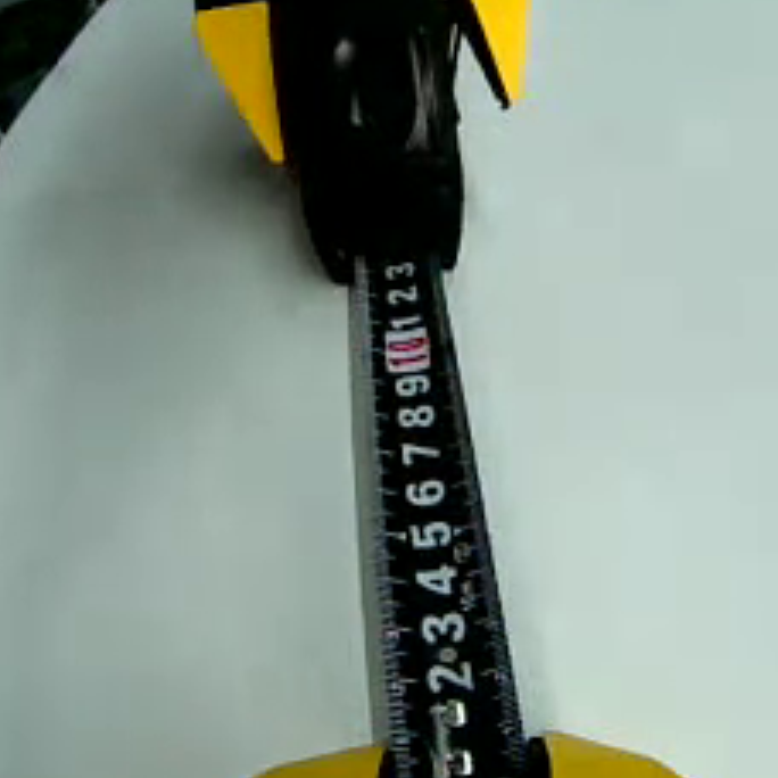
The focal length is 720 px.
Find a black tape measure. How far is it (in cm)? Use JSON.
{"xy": [452, 728], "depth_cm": 11.0}
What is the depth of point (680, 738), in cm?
12.0
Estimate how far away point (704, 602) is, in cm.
13.6
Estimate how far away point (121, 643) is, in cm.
13.6
